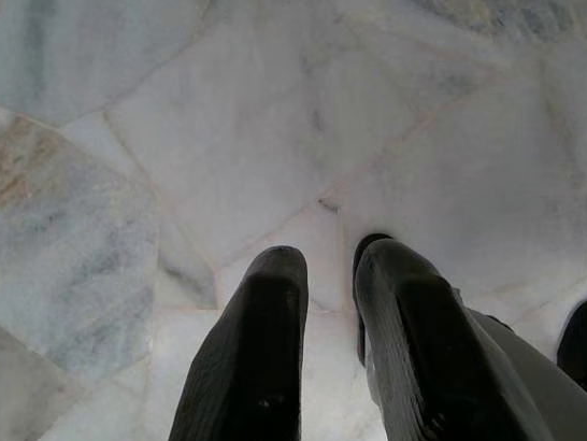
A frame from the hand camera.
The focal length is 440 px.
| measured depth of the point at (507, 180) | 62.1 cm. |
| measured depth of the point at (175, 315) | 67.3 cm. |
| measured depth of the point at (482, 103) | 62.6 cm. |
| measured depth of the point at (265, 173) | 65.9 cm. |
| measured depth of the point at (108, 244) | 68.9 cm. |
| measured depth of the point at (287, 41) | 65.9 cm. |
